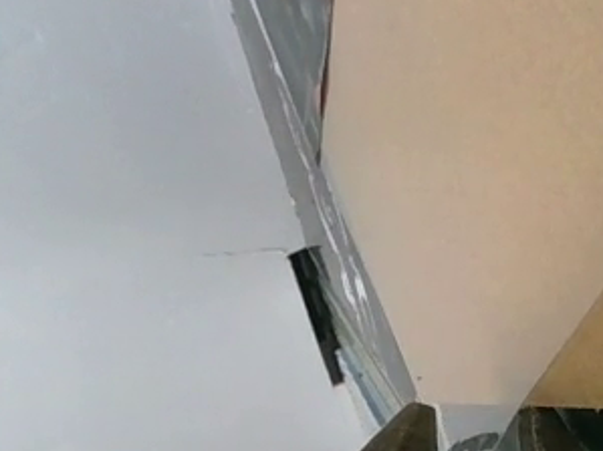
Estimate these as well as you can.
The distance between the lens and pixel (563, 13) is 85 millimetres.
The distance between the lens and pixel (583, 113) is 87 millimetres.
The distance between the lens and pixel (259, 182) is 516 millimetres.
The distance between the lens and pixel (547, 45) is 91 millimetres.
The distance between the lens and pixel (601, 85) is 81 millimetres.
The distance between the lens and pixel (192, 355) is 548 millimetres.
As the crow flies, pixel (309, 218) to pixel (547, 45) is 342 millimetres.
